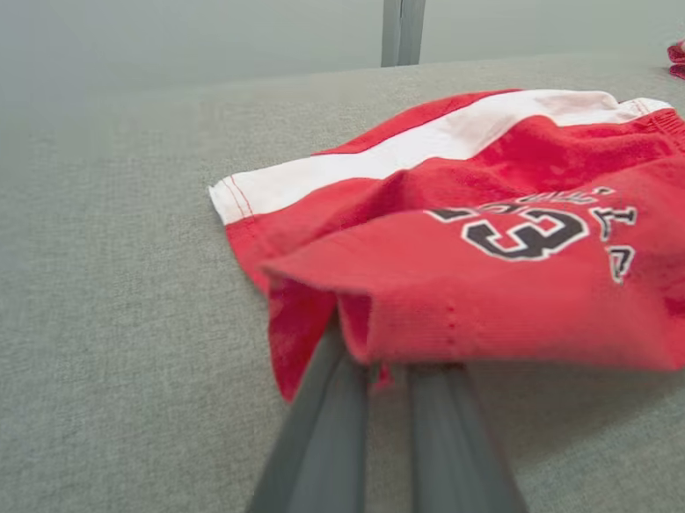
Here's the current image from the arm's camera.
1. distance camera point [108, 479]
Answer in metres. Answer in a sentence.
Point [108, 479] is at a depth of 0.157m.
2. distance camera point [593, 396]
Answer in metres. Answer in a sentence.
Point [593, 396] is at a depth of 0.175m.
3. distance camera point [640, 94]
Answer in metres. Answer in a sentence.
Point [640, 94] is at a depth of 0.367m.
4. distance camera point [249, 167]
Answer in metres. Answer in a sentence.
Point [249, 167] is at a depth of 0.280m.
5. distance camera point [234, 46]
Answer in metres. Answer in a sentence.
Point [234, 46] is at a depth of 0.651m.
6. distance camera point [116, 43]
Answer in metres. Answer in a sentence.
Point [116, 43] is at a depth of 0.606m.
7. Would you say point [184, 259] lies more than 0.1m from where the camera is? True or false?
true
